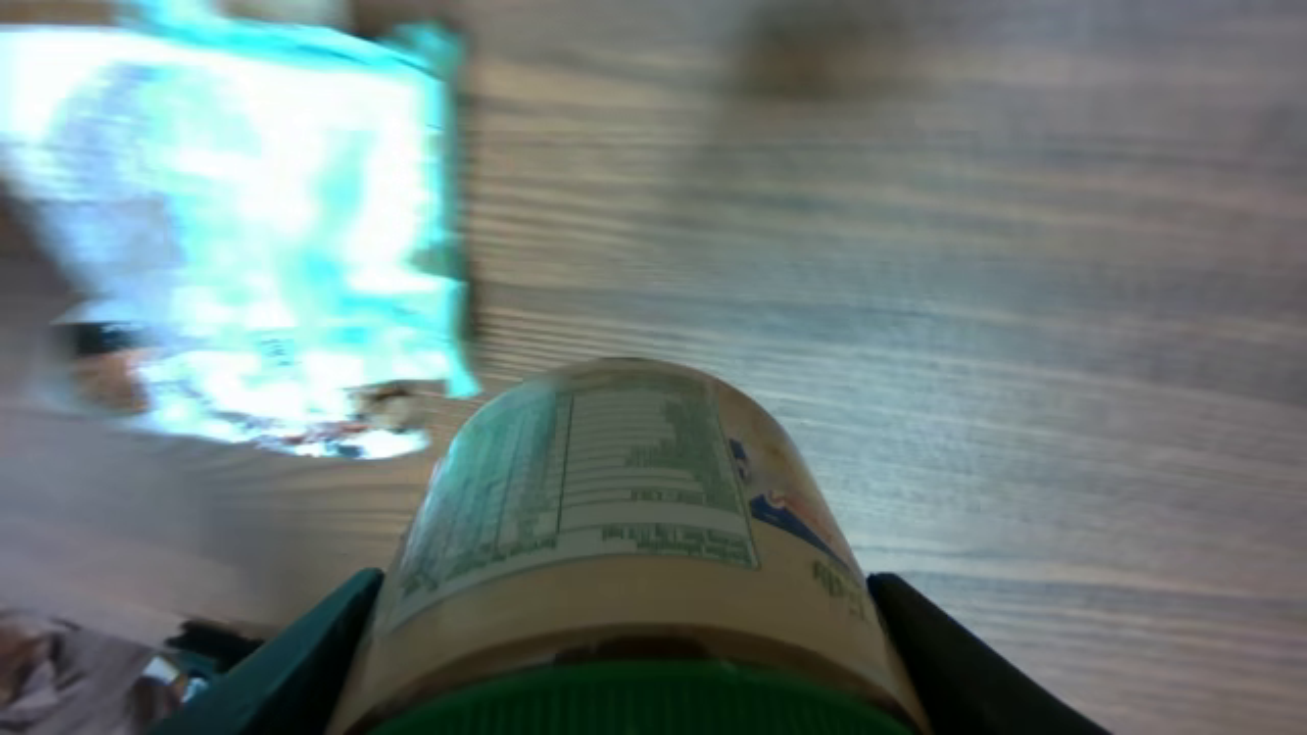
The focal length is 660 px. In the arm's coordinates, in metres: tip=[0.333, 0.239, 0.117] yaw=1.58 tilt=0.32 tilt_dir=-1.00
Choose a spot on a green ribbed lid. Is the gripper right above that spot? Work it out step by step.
Green ribbed lid: at (687, 697)
Going straight down, the gripper lands at: (765, 255)
Offset right in the picture: about 0.011 m (as if seen from straight overhead; perspective puts the point's pixel left of the landing spot)
Offset up in the picture: about 0.027 m (as if seen from straight overhead; perspective puts the point's pixel below the landing spot)
Picture right, in the arm's axes = (cos(yaw), sin(yaw)) = (cos(1.58), sin(1.58)) = (-0.009, 1.000)
Picture up, in the arm's axes = (-sin(yaw), cos(yaw)) = (-1.000, -0.009)
Move = offset right * picture right + offset up * picture up = 0.011 * (-0.009, 1.000) + 0.027 * (-1.000, -0.009) = (-0.027, 0.011) m
Target = tip + move = (0.333, 0.239) + (-0.027, 0.011) = (0.306, 0.250) m
Length of the move = sqrt((-0.027)^2 + 0.011^2) = 0.029 m
Lined up (within 0.02 m)? 0.029 >= 0.02, so no
